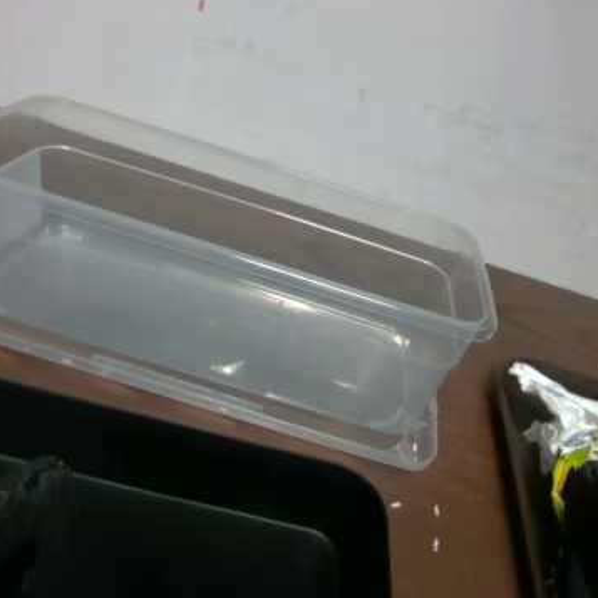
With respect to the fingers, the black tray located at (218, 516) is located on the left.
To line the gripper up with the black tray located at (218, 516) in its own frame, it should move 1.9 inches to the left and 5.5 inches down.
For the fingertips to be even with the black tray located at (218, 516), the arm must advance 4.7 inches.
